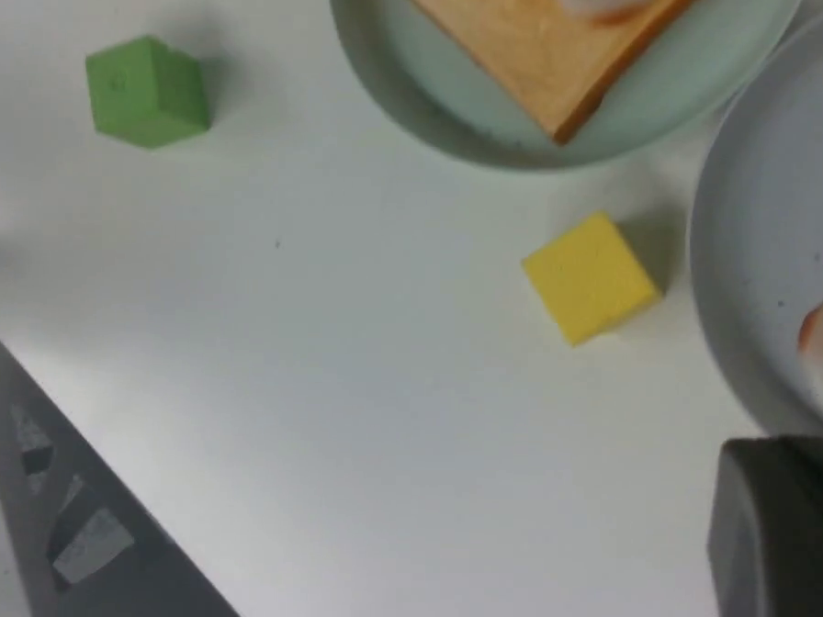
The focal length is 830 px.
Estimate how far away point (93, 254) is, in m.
0.399
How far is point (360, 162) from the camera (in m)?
0.356
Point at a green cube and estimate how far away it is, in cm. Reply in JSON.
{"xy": [150, 106], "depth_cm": 35.1}
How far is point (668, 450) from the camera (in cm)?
30.8
